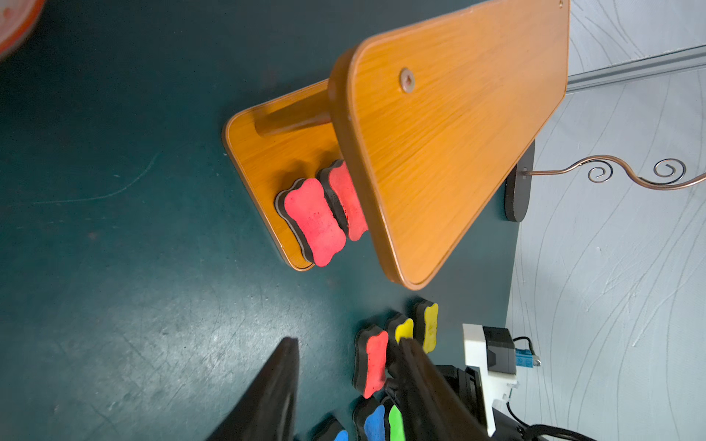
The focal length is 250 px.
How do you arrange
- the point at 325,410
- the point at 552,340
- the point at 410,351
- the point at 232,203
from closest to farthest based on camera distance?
the point at 410,351, the point at 232,203, the point at 325,410, the point at 552,340

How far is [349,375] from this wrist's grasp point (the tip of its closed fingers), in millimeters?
234

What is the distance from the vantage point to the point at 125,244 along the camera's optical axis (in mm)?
151

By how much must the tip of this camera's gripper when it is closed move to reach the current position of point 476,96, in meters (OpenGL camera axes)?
(0.065, 0.107, -0.031)

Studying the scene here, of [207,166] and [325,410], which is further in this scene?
[325,410]

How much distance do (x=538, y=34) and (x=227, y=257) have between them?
0.278m

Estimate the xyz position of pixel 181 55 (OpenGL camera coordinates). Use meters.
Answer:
(-0.108, 0.096, -0.160)

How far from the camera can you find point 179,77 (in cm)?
16.0

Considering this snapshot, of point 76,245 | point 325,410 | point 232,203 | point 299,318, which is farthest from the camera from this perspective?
point 325,410

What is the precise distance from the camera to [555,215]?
63.9 centimetres

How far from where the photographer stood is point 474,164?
0.132 meters

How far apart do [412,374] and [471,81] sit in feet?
0.407

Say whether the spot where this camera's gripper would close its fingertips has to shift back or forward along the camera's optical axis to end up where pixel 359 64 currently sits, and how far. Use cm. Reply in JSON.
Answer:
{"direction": "back", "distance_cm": 1.9}

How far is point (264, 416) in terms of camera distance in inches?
2.58

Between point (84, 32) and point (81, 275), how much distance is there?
4.92 inches

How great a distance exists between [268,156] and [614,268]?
770 mm

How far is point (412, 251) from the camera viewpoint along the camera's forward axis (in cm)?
10.3

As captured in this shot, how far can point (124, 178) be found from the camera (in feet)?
0.486

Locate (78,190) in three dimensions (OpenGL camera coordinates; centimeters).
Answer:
(-15.0, 1.2, -13.6)

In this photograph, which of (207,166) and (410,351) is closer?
(410,351)

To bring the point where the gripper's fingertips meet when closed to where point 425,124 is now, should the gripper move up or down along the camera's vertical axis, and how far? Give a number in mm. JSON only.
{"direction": "up", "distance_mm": 84}

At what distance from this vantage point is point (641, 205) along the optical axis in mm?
538

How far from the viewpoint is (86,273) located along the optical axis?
14.2 centimetres

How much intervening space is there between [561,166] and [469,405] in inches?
25.72

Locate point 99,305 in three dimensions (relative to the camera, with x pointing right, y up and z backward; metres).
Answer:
(-0.149, -0.051, -0.147)

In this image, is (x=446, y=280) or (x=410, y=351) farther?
(x=446, y=280)
